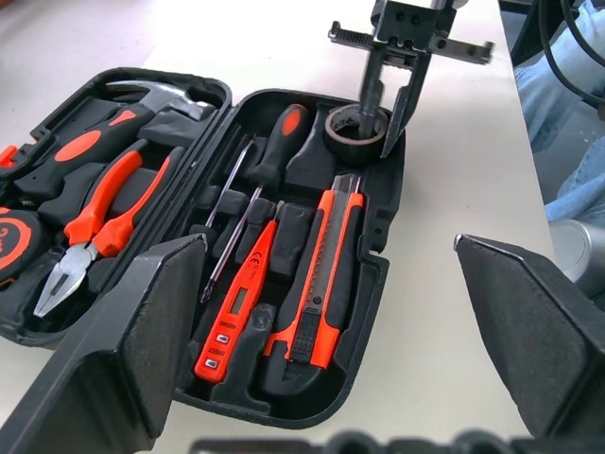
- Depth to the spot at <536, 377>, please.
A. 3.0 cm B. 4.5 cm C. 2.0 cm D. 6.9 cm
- D. 6.9 cm
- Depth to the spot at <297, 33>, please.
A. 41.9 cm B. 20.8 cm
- A. 41.9 cm
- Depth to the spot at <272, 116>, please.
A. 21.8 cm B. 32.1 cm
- B. 32.1 cm
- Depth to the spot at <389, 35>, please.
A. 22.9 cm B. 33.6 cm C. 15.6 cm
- A. 22.9 cm
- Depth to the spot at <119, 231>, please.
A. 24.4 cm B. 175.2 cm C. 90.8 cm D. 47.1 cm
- A. 24.4 cm
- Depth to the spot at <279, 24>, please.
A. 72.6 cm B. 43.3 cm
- B. 43.3 cm
